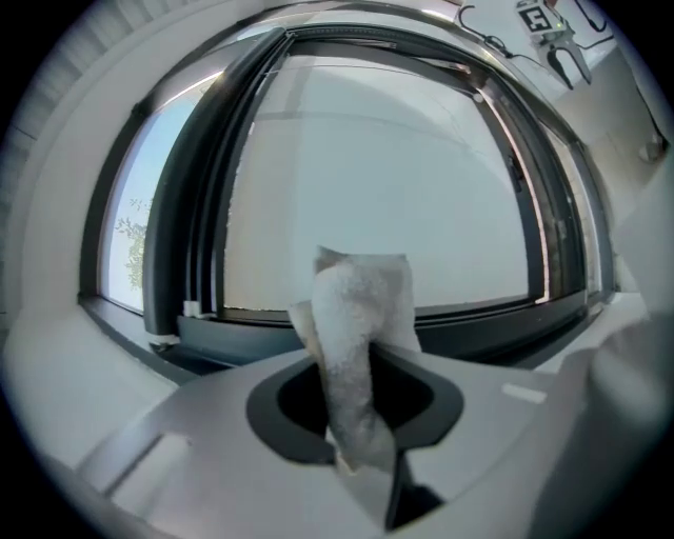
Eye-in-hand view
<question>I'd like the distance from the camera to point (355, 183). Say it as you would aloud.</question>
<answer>Twenty-one centimetres</answer>
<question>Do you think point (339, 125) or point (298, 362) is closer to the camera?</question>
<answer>Point (298, 362)</answer>
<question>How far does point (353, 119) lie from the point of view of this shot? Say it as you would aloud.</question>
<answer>Twenty-three centimetres</answer>
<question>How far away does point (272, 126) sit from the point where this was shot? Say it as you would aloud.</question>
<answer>Twenty-one centimetres</answer>
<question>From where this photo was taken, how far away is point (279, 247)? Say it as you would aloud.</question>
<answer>Twenty centimetres</answer>
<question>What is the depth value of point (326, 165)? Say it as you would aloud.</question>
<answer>Twenty-one centimetres</answer>
